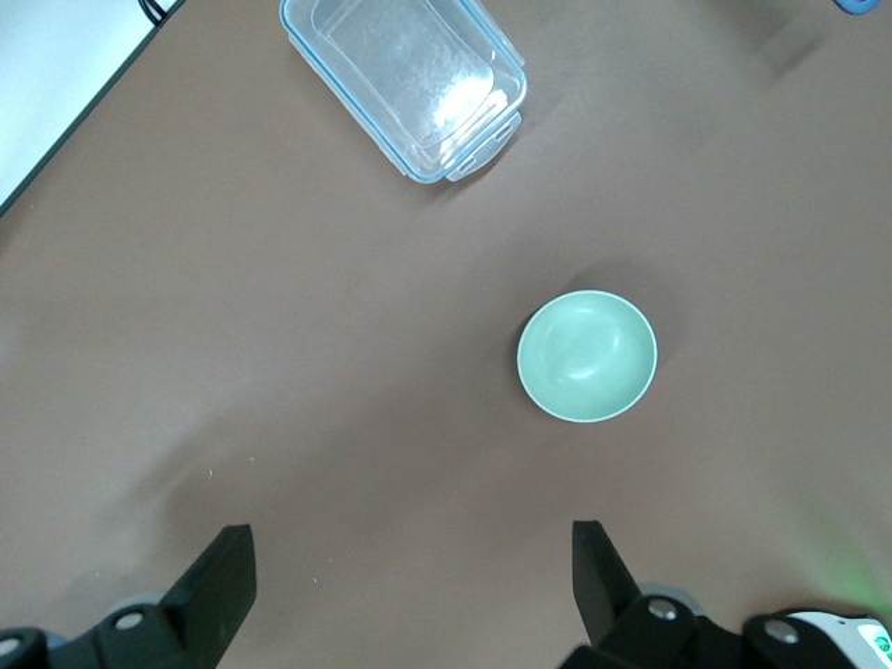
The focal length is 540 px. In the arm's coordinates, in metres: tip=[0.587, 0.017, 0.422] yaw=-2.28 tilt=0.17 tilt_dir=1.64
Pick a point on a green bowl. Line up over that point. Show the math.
Green bowl: pixel (586, 356)
Going straight down, the gripper lands at: (483, 300)
Error right in the image ~ 0.107 m
Error up in the image ~ -0.056 m
Image right, in the arm's axes = (cos(yaw), sin(yaw)) = (cos(-2.28), sin(-2.28)) = (-0.651, -0.759)
Image up, in the arm's axes = (-sin(yaw), cos(yaw)) = (0.759, -0.651)
Move = error right * image right + error up * image up = 0.107 * (-0.651, -0.759) + (-0.056) * (0.759, -0.651) = (-0.112, -0.045) m
Target = tip + move = (0.587, 0.017) + (-0.112, -0.045) = (0.475, -0.028) m
Distance to move = sqrt((-0.112)**2 + (-0.045)**2) = 0.121 m
Already lined up (within 0.02 m)? 0.121 >= 0.02, so no
